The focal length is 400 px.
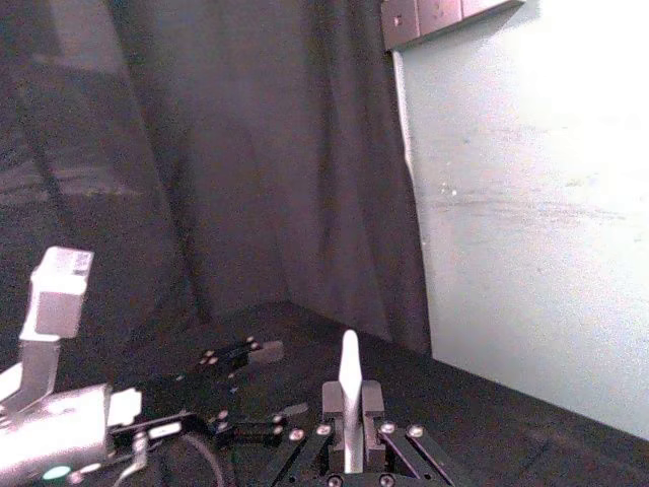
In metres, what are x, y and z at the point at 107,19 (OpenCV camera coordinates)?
(-0.343, -0.356, 0.627)

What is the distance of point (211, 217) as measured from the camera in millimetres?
765

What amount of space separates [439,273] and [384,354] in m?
0.36

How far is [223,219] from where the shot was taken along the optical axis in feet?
2.55

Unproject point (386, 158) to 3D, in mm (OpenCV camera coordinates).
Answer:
(131, -178, 830)

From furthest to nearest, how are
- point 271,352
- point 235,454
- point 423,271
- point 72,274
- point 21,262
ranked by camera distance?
point 423,271 > point 21,262 > point 235,454 > point 271,352 > point 72,274

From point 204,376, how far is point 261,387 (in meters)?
0.22

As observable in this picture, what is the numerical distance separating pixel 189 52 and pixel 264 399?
584 mm

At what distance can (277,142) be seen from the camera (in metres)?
0.78

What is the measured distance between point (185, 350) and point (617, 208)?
73.4 cm

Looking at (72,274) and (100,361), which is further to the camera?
(100,361)

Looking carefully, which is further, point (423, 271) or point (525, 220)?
point (423, 271)

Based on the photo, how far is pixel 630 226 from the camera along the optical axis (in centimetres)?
58.7

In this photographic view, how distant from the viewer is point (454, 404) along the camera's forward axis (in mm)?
458

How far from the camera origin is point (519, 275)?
2.429 ft

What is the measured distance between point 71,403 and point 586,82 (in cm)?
73.5

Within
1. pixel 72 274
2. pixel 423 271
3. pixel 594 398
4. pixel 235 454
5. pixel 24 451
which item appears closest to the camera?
pixel 72 274

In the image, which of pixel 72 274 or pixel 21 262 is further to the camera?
pixel 21 262

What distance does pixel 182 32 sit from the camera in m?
0.68

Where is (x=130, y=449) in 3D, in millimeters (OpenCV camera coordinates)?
(-154, 163, 314)

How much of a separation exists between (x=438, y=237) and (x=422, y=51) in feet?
1.24

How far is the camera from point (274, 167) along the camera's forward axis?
0.79 m

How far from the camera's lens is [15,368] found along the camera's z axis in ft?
0.89
